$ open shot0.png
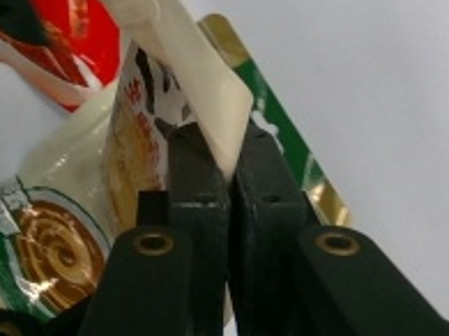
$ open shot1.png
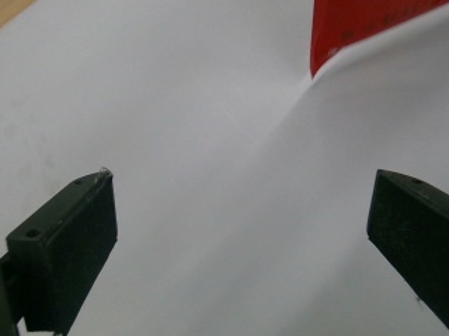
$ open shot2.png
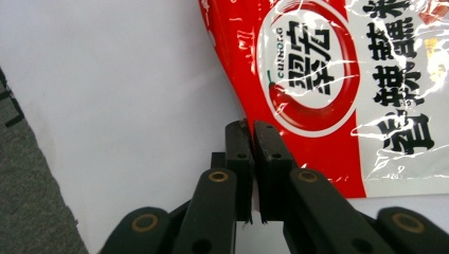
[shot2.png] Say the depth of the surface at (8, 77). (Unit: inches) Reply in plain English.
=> Depth: 5.0 inches.
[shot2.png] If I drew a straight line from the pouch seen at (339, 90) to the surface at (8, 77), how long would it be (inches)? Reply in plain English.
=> About 7.4 inches.
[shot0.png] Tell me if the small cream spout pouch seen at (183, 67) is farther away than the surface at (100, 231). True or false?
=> false
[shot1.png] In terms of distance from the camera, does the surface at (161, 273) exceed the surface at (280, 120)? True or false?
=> false
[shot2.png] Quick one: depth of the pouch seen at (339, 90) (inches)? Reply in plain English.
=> 5.3 inches from the camera.
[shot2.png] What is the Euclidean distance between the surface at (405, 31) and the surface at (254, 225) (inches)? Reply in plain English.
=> Around 5.7 inches.
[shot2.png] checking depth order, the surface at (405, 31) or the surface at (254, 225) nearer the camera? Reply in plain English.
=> The surface at (254, 225).
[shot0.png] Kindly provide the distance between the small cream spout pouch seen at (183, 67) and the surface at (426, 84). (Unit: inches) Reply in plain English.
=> That's roughly 10.6 inches.
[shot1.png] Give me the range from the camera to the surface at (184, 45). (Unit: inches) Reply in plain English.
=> About 10.1 inches.
